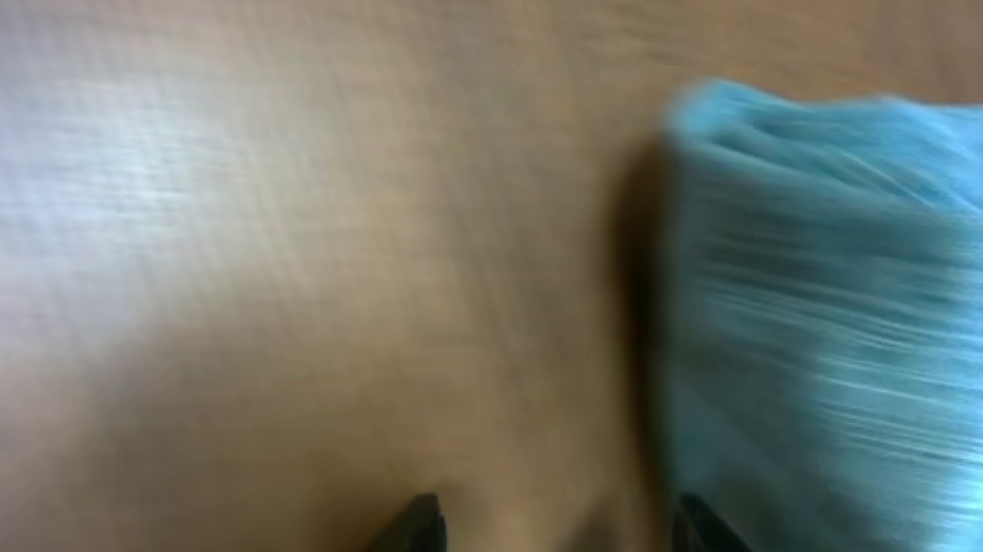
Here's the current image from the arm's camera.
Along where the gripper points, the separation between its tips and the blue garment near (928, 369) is 0.7 in.
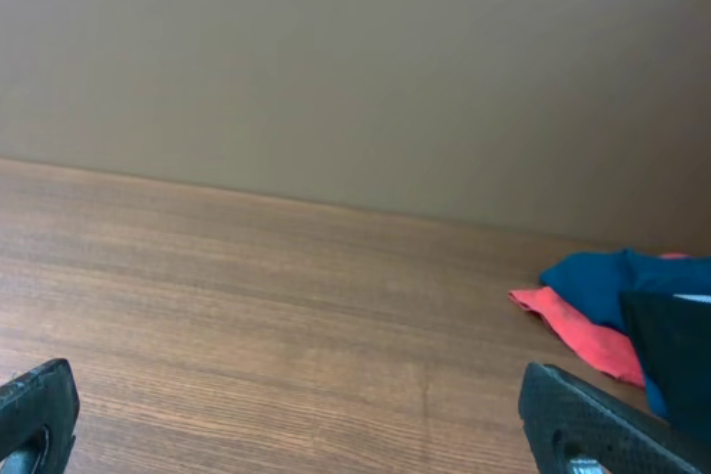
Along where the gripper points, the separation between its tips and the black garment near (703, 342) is 8.3 in.
